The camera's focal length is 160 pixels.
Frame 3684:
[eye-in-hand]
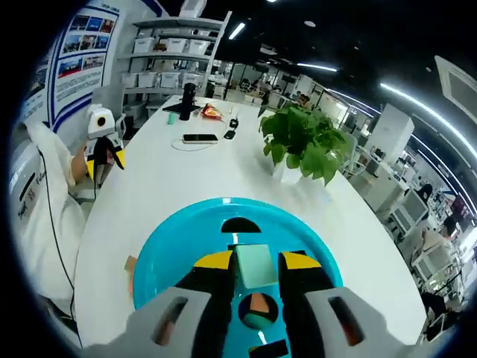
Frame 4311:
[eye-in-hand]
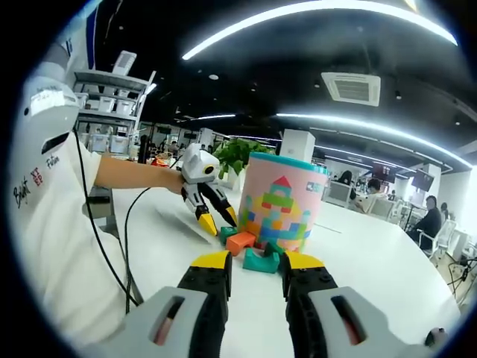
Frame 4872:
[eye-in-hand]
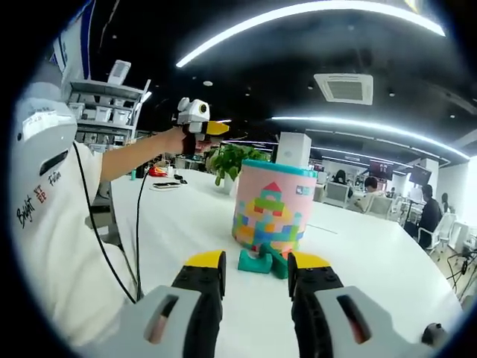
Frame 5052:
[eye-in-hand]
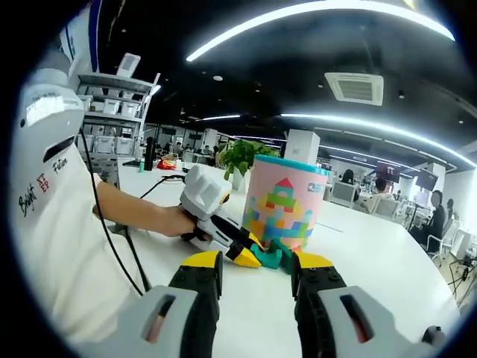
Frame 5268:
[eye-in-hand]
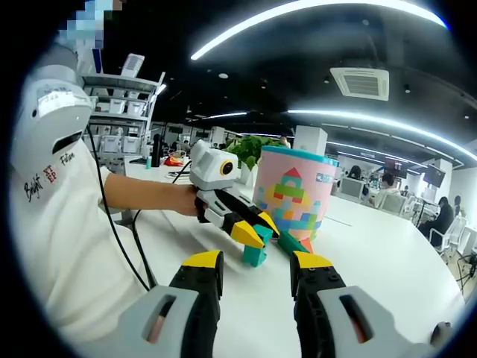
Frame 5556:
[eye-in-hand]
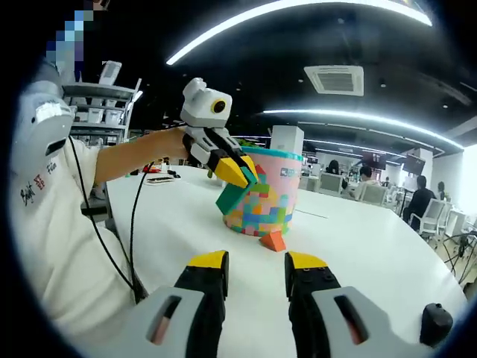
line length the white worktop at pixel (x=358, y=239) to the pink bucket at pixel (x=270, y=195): 31 centimetres
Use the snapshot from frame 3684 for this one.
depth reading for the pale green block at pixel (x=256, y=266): 10 centimetres
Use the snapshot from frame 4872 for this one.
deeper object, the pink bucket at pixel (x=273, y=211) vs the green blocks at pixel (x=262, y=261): the pink bucket
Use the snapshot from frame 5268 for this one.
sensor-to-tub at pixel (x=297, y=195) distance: 31 centimetres
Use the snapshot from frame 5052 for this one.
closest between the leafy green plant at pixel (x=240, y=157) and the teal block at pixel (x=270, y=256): the teal block
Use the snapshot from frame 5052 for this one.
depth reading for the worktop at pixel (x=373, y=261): 29 centimetres
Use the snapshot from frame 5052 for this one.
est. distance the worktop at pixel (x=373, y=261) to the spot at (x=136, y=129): 293 centimetres
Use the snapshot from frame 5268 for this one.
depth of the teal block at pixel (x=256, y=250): 22 centimetres
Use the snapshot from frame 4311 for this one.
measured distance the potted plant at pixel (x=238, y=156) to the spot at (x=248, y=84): 316 centimetres
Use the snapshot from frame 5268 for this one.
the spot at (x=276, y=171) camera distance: 33 centimetres
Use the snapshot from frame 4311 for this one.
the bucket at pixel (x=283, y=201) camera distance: 30 centimetres
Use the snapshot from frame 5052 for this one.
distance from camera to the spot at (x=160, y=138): 510 centimetres
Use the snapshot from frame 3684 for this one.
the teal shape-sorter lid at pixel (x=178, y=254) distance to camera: 12 centimetres
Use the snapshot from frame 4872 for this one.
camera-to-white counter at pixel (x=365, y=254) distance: 34 centimetres
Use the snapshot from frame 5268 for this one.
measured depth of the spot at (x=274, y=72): 252 centimetres
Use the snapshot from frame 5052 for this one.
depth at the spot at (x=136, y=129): 193 centimetres
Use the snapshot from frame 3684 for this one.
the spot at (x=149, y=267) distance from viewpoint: 9 centimetres
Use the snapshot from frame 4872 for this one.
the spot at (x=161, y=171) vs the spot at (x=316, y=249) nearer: the spot at (x=316, y=249)
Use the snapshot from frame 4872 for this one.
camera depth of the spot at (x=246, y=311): 16 centimetres
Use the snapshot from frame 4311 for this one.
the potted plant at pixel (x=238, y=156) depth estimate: 77 centimetres
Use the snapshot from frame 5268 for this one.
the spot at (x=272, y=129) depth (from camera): 533 centimetres
